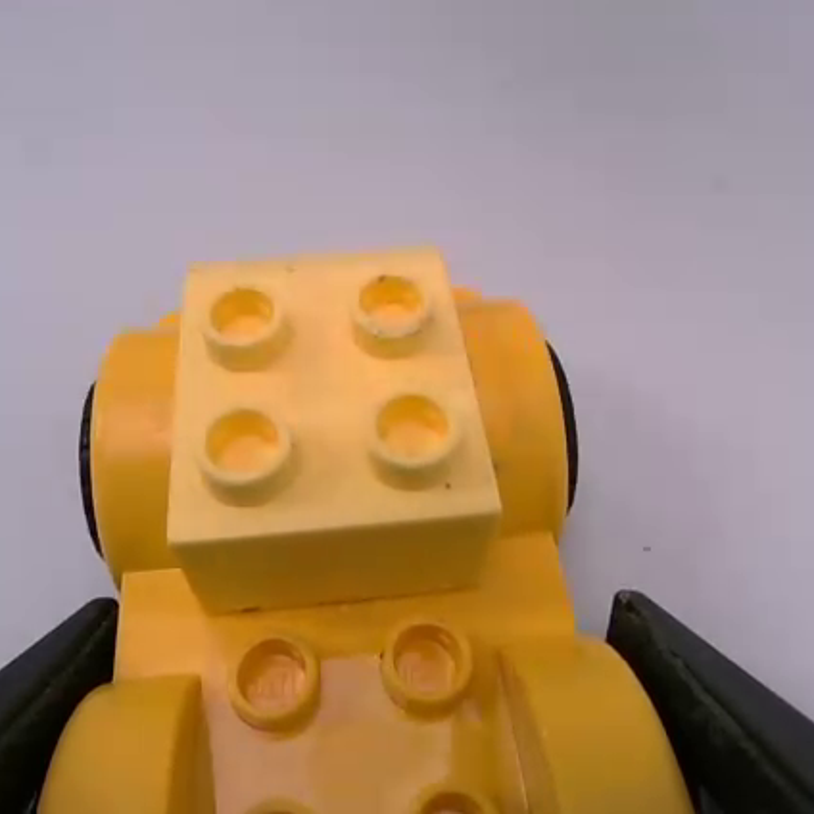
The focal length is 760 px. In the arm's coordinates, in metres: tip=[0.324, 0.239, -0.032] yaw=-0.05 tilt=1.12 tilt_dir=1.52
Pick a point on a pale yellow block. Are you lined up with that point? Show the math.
Pale yellow block: pixel (329, 409)
Where the gripper would land if it went straight down: (366, 638)
Error right in the picture ≈ -0.004 m
Error up in the picture ≈ 0.011 m
Picture right, in the arm's axes = (cos(yaw), sin(yaw)) = (cos(-0.05), sin(-0.05)) = (0.999, -0.050)
Picture up, in the arm's axes = (-sin(yaw), cos(yaw)) = (0.050, 0.999)
Move = error right × picture right + error up × picture up = -0.004 × (0.999, -0.050) + 0.011 × (0.050, 0.999) = (-0.003, 0.011) m
Target = tip + move = (0.324, 0.239) + (-0.003, 0.011) = (0.321, 0.250) m
Distance to move = √((-0.003)² + 0.011²) = 0.011 m
Lined up (within 0.02 m)? 0.011 < 0.02, so yes
